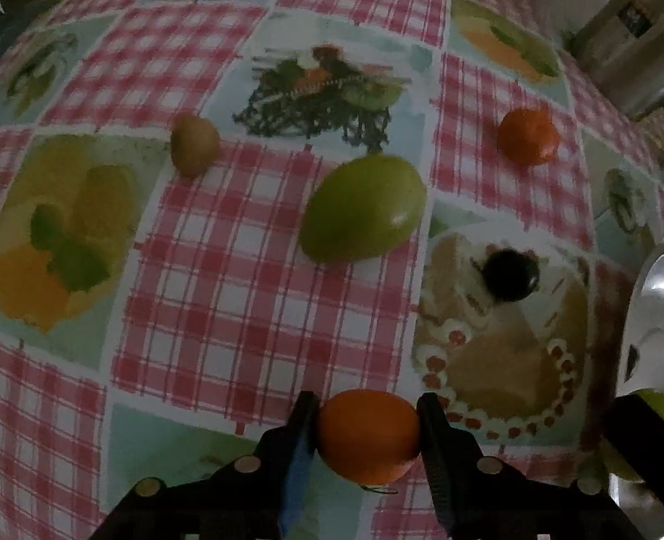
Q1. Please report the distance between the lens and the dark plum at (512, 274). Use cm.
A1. 13.8

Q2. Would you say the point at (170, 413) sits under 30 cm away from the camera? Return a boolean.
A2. True

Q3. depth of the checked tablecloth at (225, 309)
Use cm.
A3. 13.4

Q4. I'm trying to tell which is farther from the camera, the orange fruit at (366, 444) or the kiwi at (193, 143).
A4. kiwi

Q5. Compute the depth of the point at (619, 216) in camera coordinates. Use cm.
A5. 18.6

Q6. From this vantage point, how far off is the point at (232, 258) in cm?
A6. 14.0

